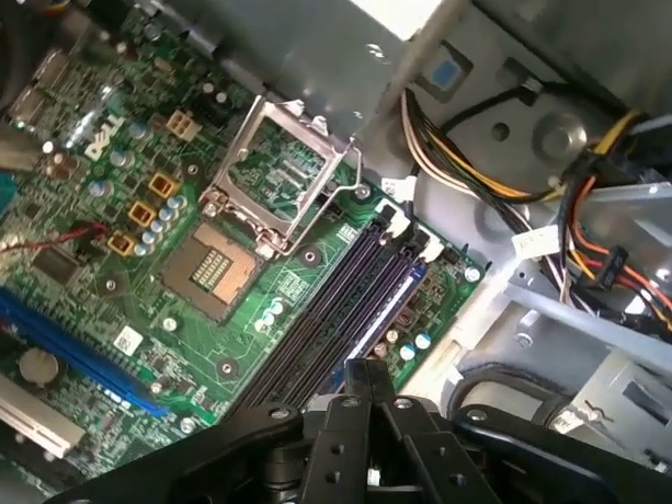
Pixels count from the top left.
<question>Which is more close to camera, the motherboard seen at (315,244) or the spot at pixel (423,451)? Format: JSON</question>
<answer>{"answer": "spot at pixel (423,451)"}</answer>
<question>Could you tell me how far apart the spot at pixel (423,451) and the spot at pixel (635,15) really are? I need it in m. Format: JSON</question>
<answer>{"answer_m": 0.180}</answer>
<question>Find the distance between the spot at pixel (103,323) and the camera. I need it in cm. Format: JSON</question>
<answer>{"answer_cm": 22.7}</answer>
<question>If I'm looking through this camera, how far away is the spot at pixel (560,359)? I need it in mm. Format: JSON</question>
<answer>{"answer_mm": 242}</answer>
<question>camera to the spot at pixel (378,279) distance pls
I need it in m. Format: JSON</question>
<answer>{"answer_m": 0.221}</answer>
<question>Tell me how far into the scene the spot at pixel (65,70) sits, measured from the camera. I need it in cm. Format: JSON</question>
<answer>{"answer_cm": 21.2}</answer>
